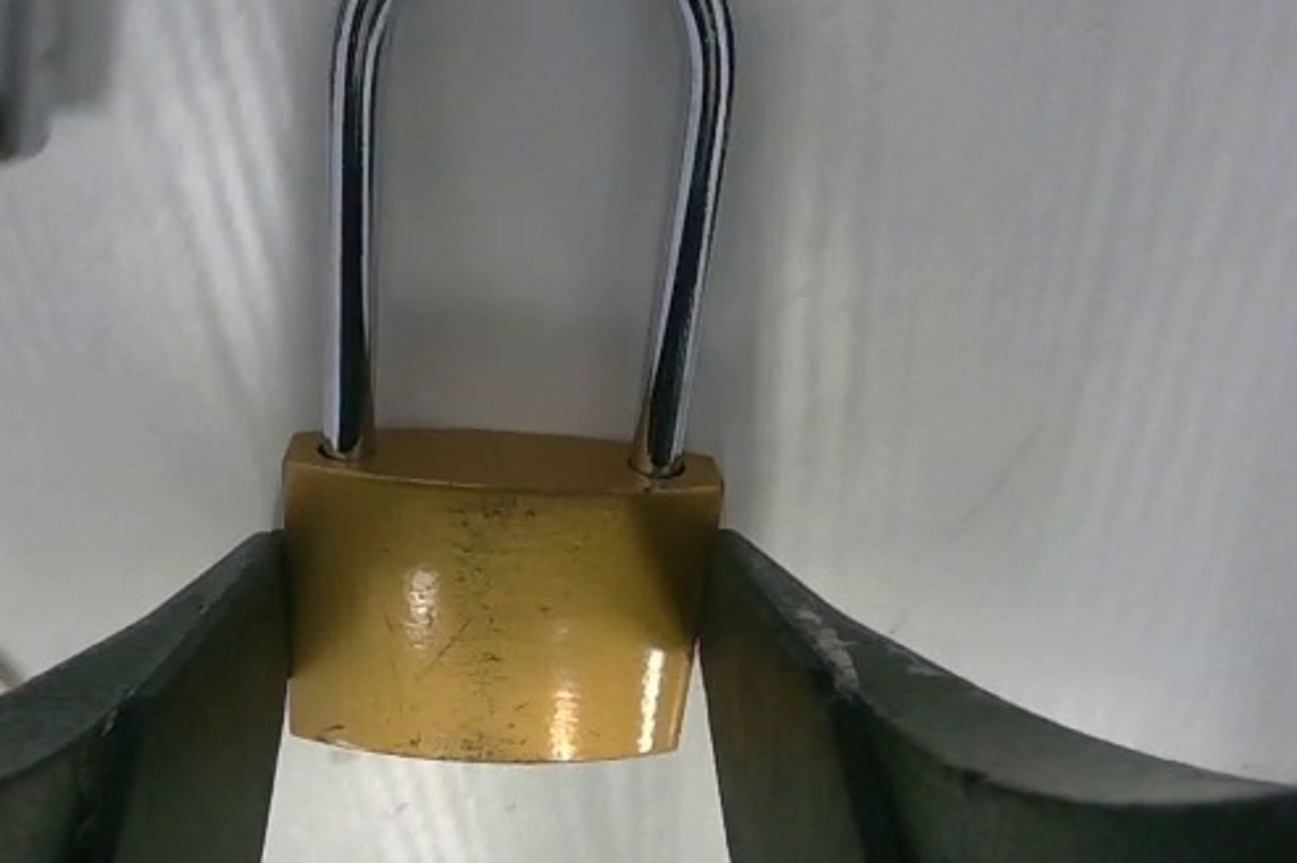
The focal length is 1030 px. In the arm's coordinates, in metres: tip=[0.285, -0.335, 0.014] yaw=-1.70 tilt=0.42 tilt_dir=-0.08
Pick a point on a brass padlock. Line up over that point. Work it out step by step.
Brass padlock: pixel (490, 622)
Where the gripper would land: (494, 554)
Error right in the image ≈ 0.000 m
Error up in the image ≈ -0.001 m
Image right, in the arm's axes = (cos(yaw), sin(yaw)) = (cos(-1.70), sin(-1.70)) = (-0.129, -0.992)
Image up, in the arm's axes = (-sin(yaw), cos(yaw)) = (0.992, -0.129)
Move = error right × image right + error up × image up = 0.000 × (-0.129, -0.992) + (-0.001) × (0.992, -0.129) = (-0.001, 0.000) m
Goal = tip + move = (0.285, -0.335) + (-0.001, 0.000) = (0.284, -0.335) m
Distance to move = √((-0.001)² + 0.000²) = 0.001 m
Already lined up (within 0.02 m)? 0.001 < 0.02, so yes
